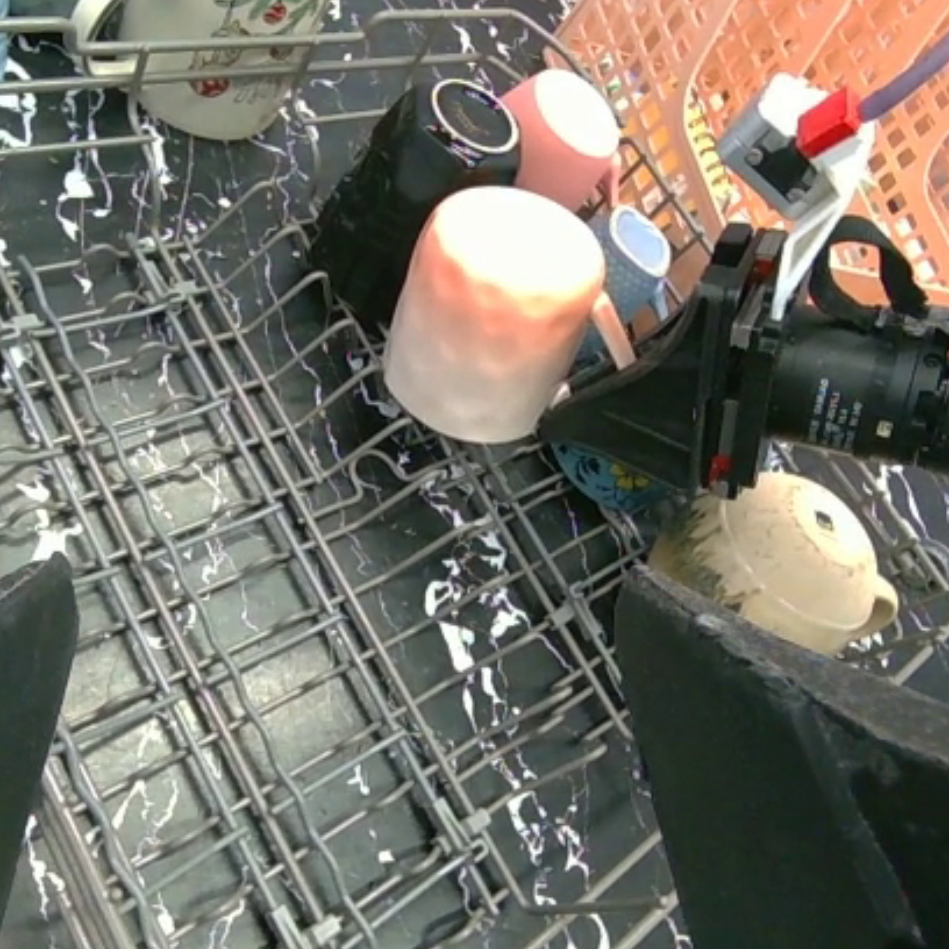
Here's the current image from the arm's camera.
Q1. Relative to the tan cup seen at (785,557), is a rightward gripper move in the camera view a move toward or away from it?
A1. Toward

Q2. Suppose another picture is butted against this photo's right edge. Is the tan cup nearer that shared border than the opposite edge?
A2. Yes

